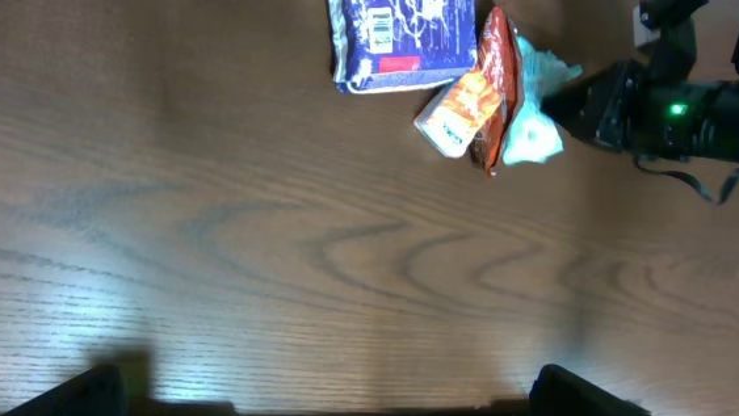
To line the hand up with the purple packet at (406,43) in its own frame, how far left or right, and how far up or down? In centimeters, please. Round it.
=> In gripper coordinates, pointing the fingers straight at the purple packet at (406,43) calls for a shift of 7 cm to the right and 6 cm up.
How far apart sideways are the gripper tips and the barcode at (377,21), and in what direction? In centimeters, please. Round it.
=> 4 cm to the right to line up with the barcode at (377,21).
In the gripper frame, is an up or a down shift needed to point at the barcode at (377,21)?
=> In the end effector's frame, pointing straight at the barcode at (377,21) requires the gripper to move up.
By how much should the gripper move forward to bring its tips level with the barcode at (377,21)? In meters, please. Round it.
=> Close to 0.31 m.
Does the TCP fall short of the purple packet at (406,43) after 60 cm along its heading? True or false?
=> false
